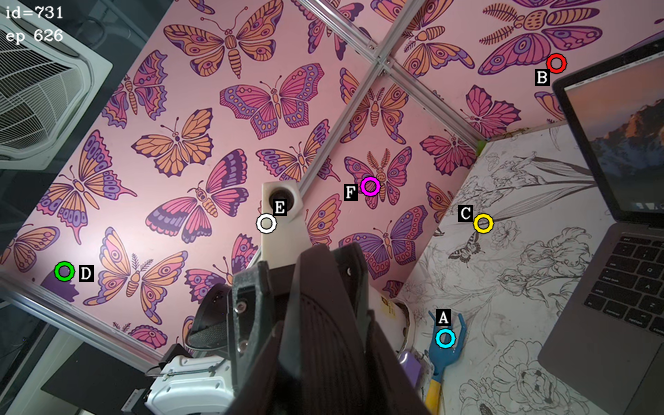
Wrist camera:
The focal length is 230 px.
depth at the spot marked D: 62.8 cm.
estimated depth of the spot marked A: 45.9 cm.
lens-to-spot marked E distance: 20.4 cm.
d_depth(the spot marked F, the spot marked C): 17.8 cm.
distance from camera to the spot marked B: 43.1 cm.
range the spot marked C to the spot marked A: 25.3 cm.
